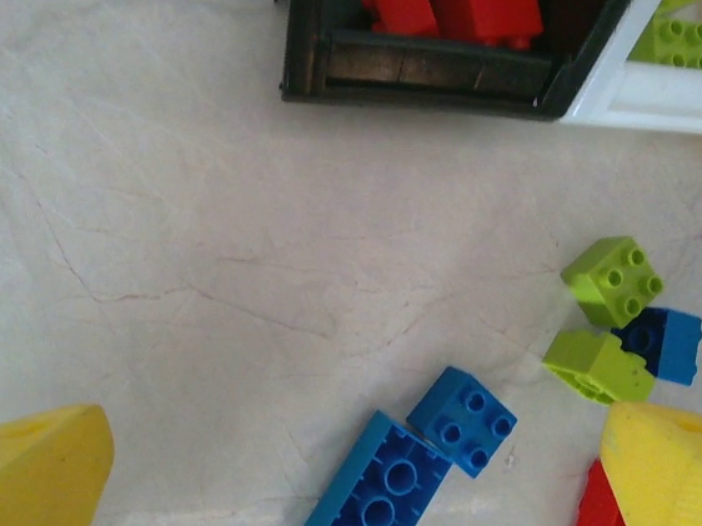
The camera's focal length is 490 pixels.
Question: Ignoring left-right and up-down, how far ahead of the fingers along the approach axis is the black bin near (459,68) (inches)? No need to be exact. Reply in plain English.
Answer: That'd be 5 in.

Question: Is the black bin near (459,68) further left than the gripper is? (yes/no)
Answer: no

Question: How far past the fingertips, in the pointing direction, is the small blue brick near (672,341) (inches)? No need to be exact. Reply in plain English.
Answer: Looks like 4 in.

Question: If I'm the end effector, what's the offset to the white bin near (658,103) from my fingertips (inches)? No need to be exact. Reply in plain English.
Answer: The fingertips need to go 5 in to the right, 1 in up and 6 in forward.

Question: Is the small blue brick near (672,341) left or right of the gripper, and by how much (inches)? No need to be exact. Reply in plain English.
Answer: 6 in to the right to line up with the small blue brick near (672,341).

Question: wrist view, fingers at the black bin near (459,68), up or down? Reply in plain English.
Answer: Move up in the image.

